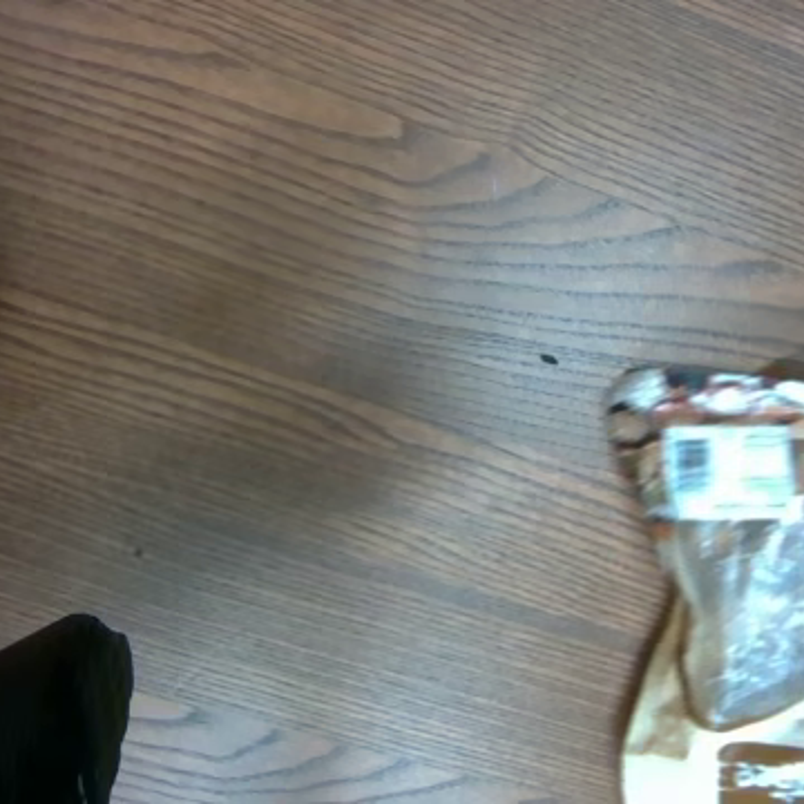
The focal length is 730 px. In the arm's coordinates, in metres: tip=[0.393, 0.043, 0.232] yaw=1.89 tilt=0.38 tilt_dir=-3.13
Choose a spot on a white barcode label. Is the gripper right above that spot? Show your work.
White barcode label: at (724, 461)
Going straight down, the gripper lands at: (404, 427)
Offset right in the picture: about 0.154 m
Offset up in the picture: about -0.017 m
Picture right, in the arm's axes = (cos(yaw), sin(yaw)) = (cos(1.89), sin(1.89)) = (-0.314, 0.949)
Picture up, in the arm's axes = (-sin(yaw), cos(yaw)) = (-0.949, -0.314)
Move = offset right * picture right + offset up * picture up = 0.154 * (-0.314, 0.949) + (-0.017) * (-0.949, -0.314) = (-0.032, 0.151) m
New position = tip + move = (0.393, 0.043) + (-0.032, 0.151) = (0.361, 0.194) m
Length of the move = sqrt((-0.032)^2 + 0.151^2) = 0.154 m
Lined up (within 0.02 m)? 0.154 >= 0.02, so no
